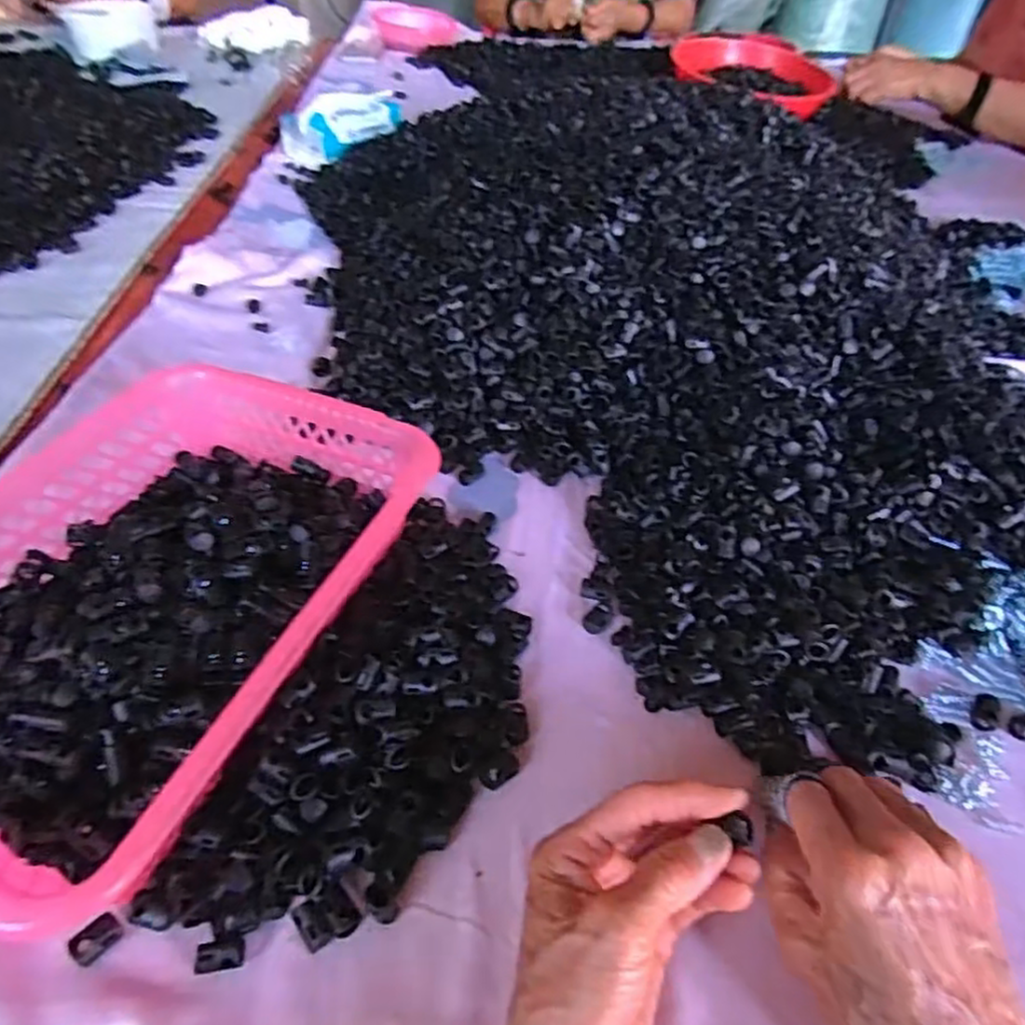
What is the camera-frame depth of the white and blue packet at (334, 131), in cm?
96.9
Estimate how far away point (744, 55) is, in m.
1.056
